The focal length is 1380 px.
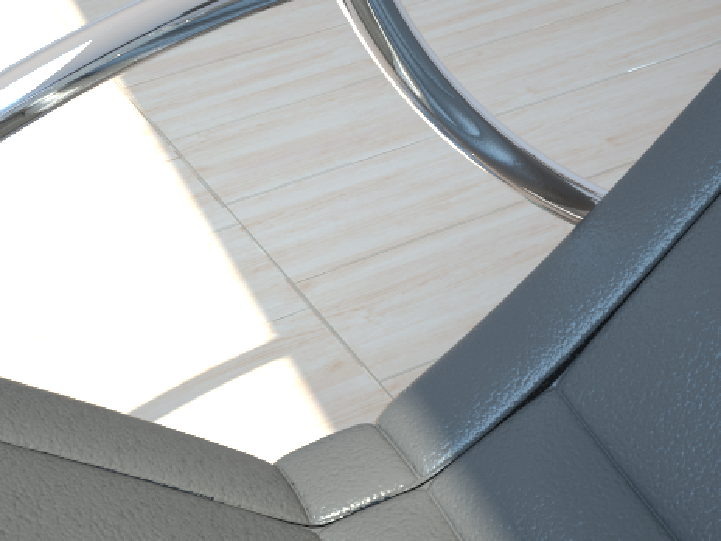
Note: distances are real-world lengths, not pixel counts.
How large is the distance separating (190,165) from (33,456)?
1.37m

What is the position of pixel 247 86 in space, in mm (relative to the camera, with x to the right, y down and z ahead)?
(-185, -304, 2281)

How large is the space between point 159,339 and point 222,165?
445 mm

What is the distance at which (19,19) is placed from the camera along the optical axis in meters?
2.69

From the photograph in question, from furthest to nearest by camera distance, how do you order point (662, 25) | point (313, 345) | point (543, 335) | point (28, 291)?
point (662, 25) → point (28, 291) → point (313, 345) → point (543, 335)

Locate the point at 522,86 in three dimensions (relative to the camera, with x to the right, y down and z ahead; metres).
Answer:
(0.26, -0.29, 2.15)

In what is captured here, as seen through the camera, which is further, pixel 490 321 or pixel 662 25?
pixel 662 25

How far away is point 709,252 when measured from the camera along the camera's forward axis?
2.65ft

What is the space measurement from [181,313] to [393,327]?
275 mm

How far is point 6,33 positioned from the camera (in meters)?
2.63

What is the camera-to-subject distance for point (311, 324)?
5.44 ft

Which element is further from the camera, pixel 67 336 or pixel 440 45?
pixel 440 45

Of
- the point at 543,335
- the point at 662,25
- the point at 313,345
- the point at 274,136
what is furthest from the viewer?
the point at 662,25

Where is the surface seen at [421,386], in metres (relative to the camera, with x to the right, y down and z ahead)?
(0.04, 0.07, 0.88)

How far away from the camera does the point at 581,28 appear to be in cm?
231

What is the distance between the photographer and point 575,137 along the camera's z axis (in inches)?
77.9

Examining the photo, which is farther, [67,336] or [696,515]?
[67,336]

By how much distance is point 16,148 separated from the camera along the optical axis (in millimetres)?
2188

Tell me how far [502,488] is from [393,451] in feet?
0.27

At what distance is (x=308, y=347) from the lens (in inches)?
63.7

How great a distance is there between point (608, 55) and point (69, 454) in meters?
1.64

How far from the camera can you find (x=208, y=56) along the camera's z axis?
241 cm

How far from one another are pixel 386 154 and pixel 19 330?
59 cm
